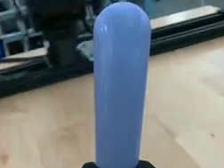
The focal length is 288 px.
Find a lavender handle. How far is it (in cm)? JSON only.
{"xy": [118, 78], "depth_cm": 8.5}
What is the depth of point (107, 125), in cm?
9.1
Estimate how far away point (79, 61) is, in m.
0.465
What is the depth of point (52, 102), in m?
0.414
